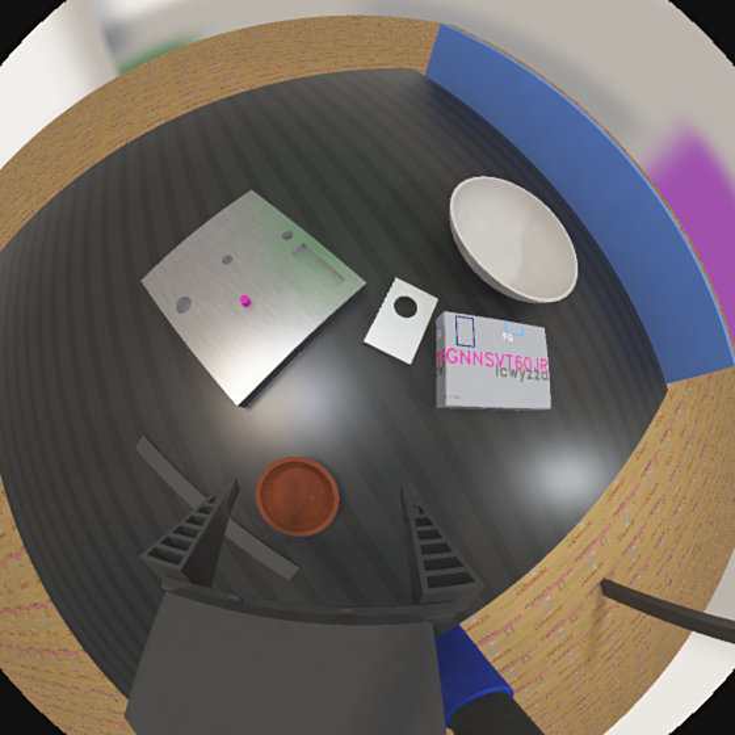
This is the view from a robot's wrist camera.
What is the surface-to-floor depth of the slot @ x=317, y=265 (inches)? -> ~0.2 inches
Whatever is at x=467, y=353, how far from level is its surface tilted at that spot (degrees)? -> ~0 deg
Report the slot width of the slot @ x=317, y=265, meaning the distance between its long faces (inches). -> ~0.6 inches
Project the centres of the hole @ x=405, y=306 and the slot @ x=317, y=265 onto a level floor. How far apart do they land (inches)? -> ~3.1 inches
